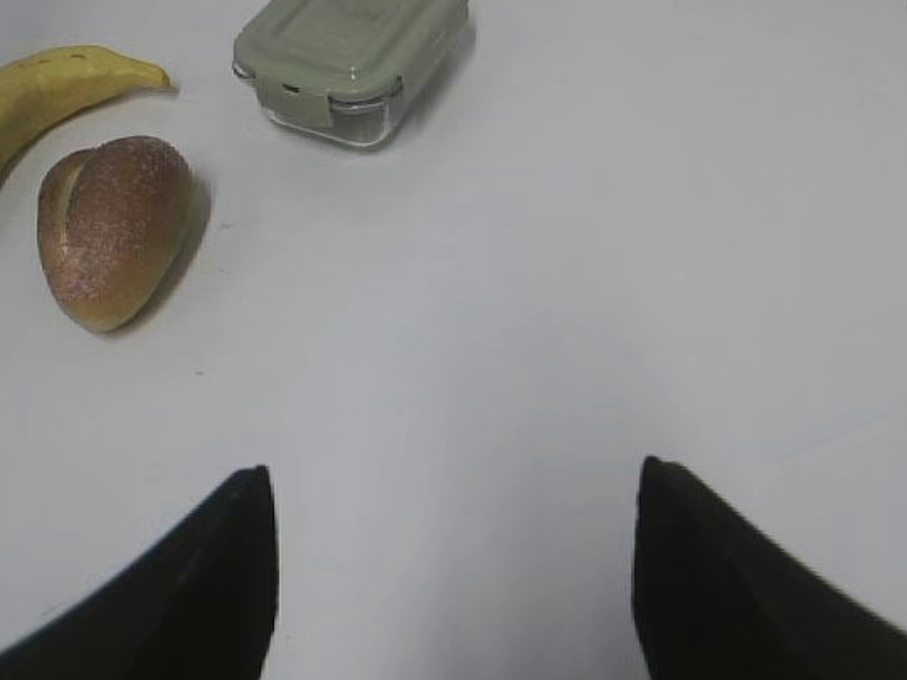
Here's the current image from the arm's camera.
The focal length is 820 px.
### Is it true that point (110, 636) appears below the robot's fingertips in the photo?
Yes

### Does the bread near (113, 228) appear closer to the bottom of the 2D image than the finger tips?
No

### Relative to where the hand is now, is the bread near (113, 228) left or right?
Left

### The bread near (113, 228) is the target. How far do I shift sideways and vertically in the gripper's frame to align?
Left: 151 mm, down: 33 mm

